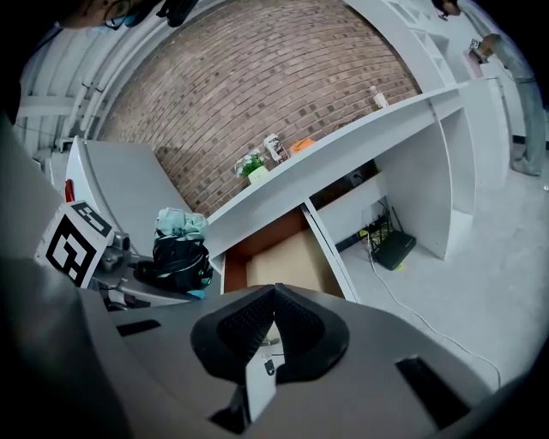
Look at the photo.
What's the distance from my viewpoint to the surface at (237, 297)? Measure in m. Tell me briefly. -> Around 0.080 m.
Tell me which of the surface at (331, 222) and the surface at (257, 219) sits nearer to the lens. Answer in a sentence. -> The nearer one is the surface at (257, 219).
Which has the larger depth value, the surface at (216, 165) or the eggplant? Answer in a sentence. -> I can't see the eggplant here.
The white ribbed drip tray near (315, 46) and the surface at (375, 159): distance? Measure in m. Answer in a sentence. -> I don't see a white ribbed drip tray.
